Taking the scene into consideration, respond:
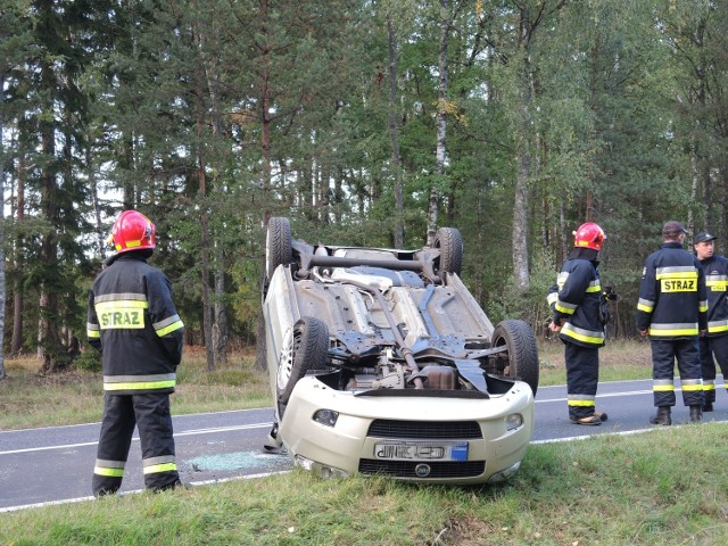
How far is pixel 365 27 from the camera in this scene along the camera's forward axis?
17062 mm

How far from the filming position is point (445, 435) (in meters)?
4.23

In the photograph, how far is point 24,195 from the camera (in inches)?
1085

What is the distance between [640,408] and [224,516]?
6.50 metres

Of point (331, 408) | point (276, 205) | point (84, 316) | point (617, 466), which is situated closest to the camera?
point (331, 408)

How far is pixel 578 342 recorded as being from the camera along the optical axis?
7383 millimetres

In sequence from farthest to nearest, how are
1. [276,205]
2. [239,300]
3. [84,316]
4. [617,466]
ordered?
[239,300], [84,316], [276,205], [617,466]

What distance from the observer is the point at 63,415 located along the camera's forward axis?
398 inches

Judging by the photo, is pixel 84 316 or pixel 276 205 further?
pixel 84 316

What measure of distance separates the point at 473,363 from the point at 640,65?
2093 centimetres

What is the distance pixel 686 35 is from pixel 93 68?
20681 mm

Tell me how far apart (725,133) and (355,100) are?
44.3 ft

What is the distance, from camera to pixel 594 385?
24.6 ft

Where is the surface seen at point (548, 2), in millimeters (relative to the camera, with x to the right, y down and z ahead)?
(5055, -7388, 19672)

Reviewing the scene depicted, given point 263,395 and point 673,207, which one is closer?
point 263,395

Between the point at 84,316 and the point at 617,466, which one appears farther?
the point at 84,316

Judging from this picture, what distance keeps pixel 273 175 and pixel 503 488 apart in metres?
12.6

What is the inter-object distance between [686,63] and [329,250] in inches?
967

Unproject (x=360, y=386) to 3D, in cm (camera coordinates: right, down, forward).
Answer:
(-3, 78, 496)

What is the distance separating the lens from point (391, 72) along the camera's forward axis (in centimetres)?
2370

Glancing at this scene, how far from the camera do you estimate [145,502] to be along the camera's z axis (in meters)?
4.21

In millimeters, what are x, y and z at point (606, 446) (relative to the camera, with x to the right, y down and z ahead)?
(1966, 1404, 5824)

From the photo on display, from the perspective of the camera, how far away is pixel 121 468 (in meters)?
4.88
